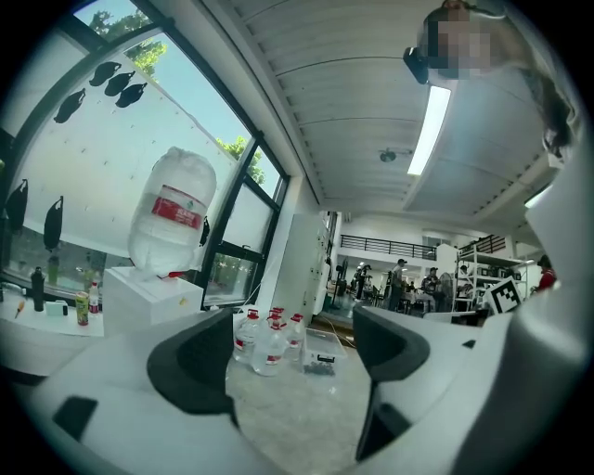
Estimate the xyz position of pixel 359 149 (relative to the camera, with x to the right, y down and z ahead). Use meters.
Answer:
(0.970, -1.341, 1.837)

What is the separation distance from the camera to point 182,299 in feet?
1.221

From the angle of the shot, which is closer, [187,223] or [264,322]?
[187,223]

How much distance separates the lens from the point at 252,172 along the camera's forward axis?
1725mm

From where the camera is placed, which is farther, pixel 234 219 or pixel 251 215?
pixel 251 215

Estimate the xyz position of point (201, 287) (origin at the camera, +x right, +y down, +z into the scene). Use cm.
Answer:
(-90.1, 47.9, 114.9)

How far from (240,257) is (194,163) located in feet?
4.491

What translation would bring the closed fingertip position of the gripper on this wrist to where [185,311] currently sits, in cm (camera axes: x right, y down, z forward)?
(-40.5, 21.2, 27.8)

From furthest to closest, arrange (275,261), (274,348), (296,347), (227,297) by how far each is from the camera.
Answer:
(275,261) > (227,297) > (296,347) > (274,348)

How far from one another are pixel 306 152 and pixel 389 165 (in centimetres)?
138.5

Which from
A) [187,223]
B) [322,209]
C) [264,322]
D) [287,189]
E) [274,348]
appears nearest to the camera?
[187,223]

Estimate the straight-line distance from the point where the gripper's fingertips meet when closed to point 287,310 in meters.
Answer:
1.906

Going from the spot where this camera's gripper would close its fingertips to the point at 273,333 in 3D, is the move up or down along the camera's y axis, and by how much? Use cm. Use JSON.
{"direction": "down", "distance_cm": 80.3}

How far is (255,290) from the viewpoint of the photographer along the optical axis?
1974 millimetres

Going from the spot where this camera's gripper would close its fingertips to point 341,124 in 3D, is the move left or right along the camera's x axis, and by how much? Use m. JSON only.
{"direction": "right", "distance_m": 0.593}

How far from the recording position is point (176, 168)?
1.169ft

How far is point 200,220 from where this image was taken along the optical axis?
47.9cm

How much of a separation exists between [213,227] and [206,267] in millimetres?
400

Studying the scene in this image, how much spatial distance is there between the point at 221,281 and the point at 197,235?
4.105 feet

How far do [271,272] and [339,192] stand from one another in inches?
91.67

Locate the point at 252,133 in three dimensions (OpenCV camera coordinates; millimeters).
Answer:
(-564, -1356, 1534)

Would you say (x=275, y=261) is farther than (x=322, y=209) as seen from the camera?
No

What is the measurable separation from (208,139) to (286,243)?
63.74 inches

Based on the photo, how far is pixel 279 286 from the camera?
1.907 metres

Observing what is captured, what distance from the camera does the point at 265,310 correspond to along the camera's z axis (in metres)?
1.865

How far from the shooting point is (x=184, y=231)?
0.402m

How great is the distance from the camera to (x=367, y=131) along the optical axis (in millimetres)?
1503
